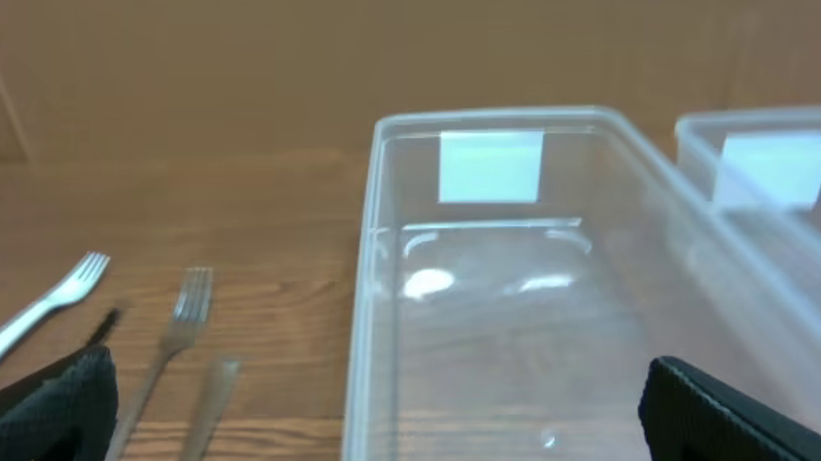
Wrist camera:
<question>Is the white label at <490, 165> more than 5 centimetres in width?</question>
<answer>Yes.</answer>
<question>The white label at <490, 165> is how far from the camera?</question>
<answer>435 millimetres.</answer>
